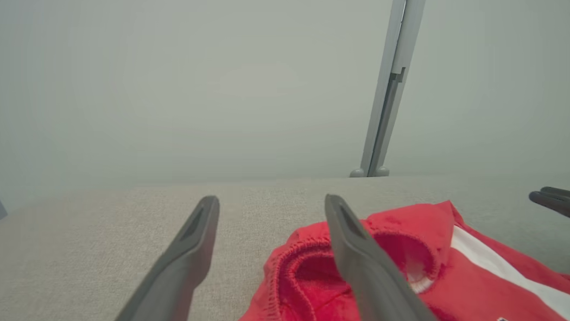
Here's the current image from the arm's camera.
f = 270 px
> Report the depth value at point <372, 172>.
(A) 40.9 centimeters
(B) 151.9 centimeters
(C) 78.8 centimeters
C
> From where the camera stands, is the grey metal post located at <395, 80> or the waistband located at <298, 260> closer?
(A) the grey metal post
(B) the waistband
B
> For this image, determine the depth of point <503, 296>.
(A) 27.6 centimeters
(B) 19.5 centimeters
B
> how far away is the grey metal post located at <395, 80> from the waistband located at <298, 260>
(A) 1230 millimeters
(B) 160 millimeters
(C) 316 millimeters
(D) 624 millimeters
D
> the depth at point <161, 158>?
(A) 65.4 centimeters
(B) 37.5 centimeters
A
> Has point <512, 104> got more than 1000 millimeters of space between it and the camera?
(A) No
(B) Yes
A
